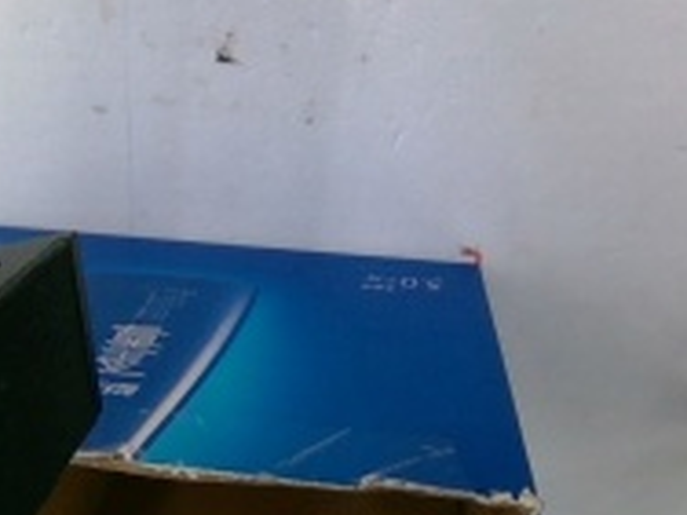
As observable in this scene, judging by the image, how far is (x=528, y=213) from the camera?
1.119ft

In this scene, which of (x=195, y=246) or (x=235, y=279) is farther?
(x=195, y=246)

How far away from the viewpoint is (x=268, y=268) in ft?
1.086

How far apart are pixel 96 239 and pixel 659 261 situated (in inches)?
9.71

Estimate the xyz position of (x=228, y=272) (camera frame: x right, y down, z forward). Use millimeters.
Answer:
(-46, 6, 323)

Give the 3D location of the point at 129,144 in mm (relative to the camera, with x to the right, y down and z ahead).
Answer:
(-89, -48, 339)

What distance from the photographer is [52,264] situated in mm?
92

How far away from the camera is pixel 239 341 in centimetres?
26.9

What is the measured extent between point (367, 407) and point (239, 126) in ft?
0.489

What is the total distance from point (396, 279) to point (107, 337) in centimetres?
11.9

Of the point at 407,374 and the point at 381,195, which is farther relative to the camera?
the point at 381,195

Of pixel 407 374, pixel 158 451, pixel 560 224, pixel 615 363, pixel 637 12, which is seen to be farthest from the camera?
pixel 615 363

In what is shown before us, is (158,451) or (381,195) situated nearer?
(158,451)

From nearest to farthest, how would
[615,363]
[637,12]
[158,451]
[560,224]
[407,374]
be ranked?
[158,451] < [407,374] < [637,12] < [560,224] < [615,363]

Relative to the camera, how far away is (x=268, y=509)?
0.338 metres

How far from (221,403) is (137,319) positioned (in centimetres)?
6.2

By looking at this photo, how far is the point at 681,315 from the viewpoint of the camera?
1.162ft

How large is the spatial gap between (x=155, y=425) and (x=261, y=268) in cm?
12.0

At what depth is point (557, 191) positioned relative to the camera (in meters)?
0.337

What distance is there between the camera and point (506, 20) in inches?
12.33

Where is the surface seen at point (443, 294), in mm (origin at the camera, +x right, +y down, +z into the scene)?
(41, 15, 317)

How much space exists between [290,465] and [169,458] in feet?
0.100

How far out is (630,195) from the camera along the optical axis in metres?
0.336
